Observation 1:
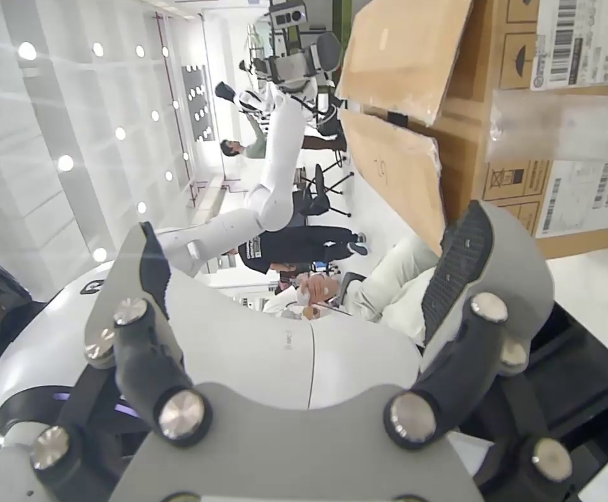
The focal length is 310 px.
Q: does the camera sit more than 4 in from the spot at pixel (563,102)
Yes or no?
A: Yes.
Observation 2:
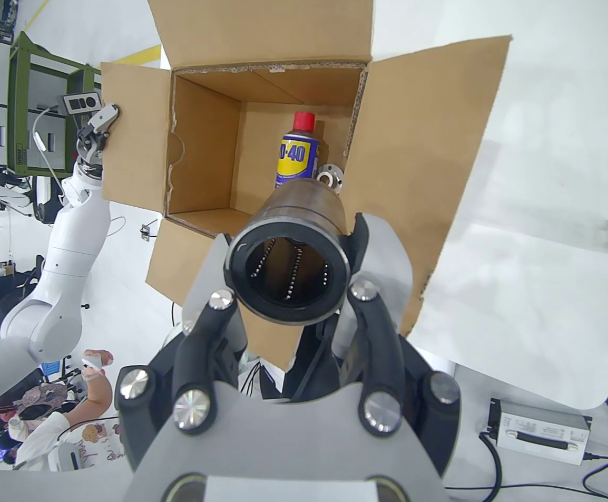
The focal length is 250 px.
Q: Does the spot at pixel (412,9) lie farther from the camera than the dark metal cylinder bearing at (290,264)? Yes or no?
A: Yes.
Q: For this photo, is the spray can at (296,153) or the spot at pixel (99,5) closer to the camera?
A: spray can at (296,153)
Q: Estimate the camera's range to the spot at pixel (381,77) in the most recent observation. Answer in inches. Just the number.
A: 8.9
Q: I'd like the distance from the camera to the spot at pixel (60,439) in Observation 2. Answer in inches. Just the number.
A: 26.7
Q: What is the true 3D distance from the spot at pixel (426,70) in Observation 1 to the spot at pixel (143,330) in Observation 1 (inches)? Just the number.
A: 9.3
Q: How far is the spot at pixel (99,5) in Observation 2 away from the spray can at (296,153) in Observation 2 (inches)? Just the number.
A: 136.8
